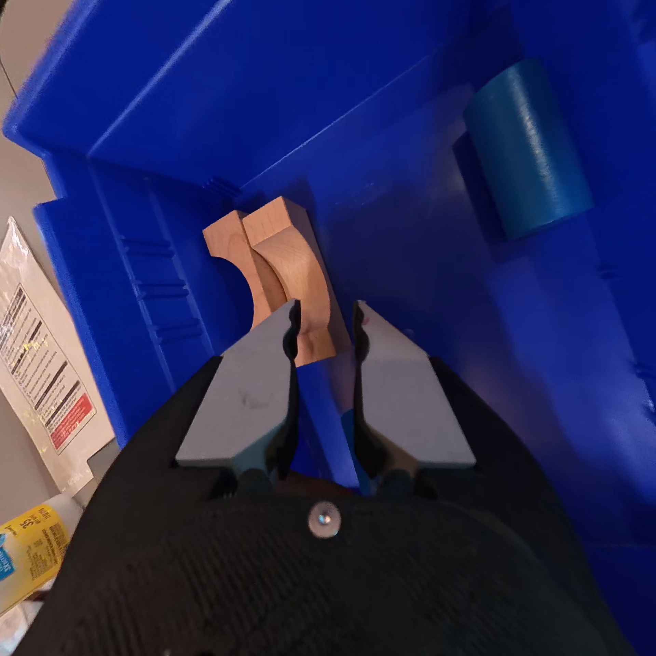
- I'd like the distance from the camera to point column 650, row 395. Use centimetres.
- Estimated at 12.4 centimetres.
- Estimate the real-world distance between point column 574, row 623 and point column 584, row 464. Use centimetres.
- It's about 13.8 centimetres.
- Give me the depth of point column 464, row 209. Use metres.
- Maybe 0.143 metres.
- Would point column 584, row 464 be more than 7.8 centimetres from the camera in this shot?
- Yes
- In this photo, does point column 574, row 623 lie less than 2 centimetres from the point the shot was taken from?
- No
